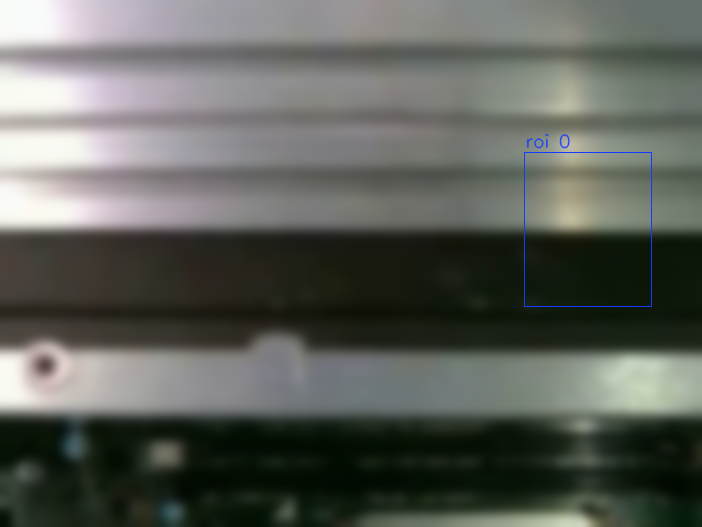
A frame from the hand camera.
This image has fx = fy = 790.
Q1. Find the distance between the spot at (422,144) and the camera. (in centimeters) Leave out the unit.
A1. 26.4

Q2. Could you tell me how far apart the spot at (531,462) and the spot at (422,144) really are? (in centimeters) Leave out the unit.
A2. 10.6

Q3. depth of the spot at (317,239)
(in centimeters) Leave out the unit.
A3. 7.7

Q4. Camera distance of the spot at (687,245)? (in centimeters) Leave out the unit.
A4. 8.0

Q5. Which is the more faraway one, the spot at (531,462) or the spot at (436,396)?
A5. spot at (531,462)

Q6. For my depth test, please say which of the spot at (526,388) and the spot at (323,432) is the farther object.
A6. spot at (323,432)

